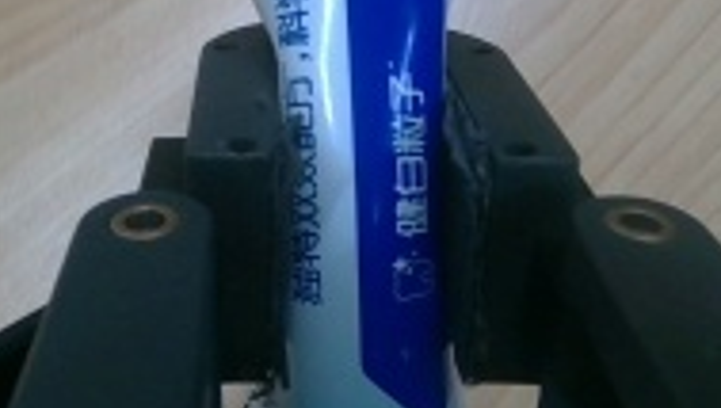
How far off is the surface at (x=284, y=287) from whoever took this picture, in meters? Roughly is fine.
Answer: 0.09 m
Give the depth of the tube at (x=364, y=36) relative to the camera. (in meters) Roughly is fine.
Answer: 0.09 m
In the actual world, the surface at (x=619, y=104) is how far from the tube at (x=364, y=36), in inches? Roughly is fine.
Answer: 6 in
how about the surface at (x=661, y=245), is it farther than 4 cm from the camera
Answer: yep
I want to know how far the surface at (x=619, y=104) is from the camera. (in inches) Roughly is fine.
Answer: 8 in
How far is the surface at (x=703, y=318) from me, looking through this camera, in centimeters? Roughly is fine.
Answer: 7 cm
